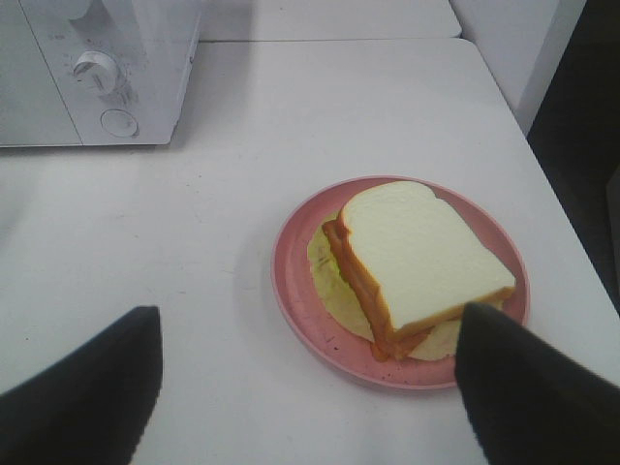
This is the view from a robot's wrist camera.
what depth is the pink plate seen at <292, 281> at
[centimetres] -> It's roughly 41.4 cm from the lens.
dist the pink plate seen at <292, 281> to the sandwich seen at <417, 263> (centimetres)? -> About 10.8 cm apart.
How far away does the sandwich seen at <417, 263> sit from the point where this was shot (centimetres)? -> That's 37.5 cm.
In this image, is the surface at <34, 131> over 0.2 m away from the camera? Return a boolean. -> true
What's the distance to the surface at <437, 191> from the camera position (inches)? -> It's 18.2 in away.
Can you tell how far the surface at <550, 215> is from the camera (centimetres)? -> Roughly 48.1 cm.
